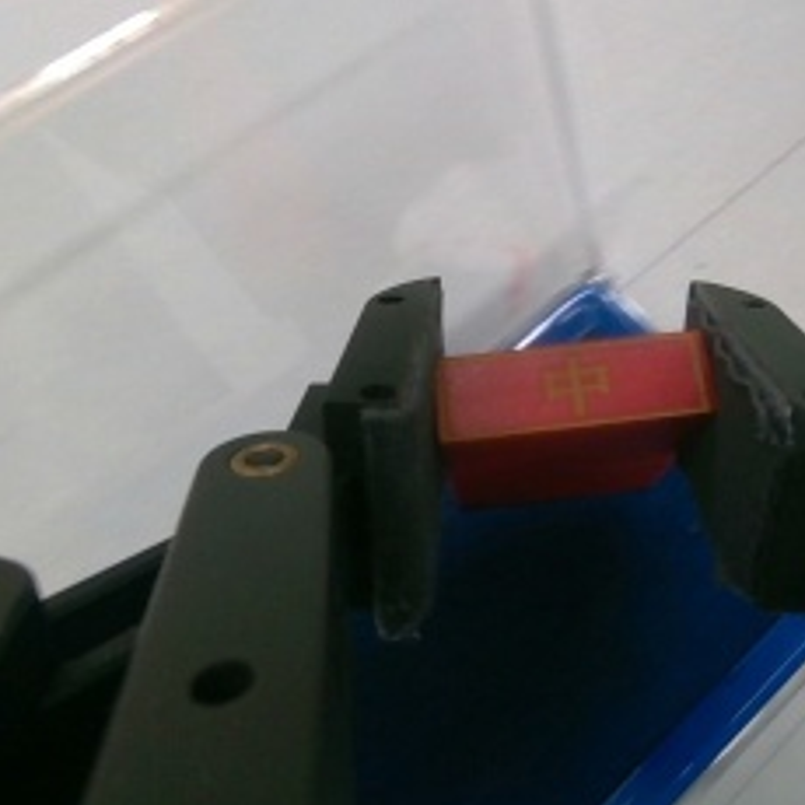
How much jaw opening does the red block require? about 0.035m
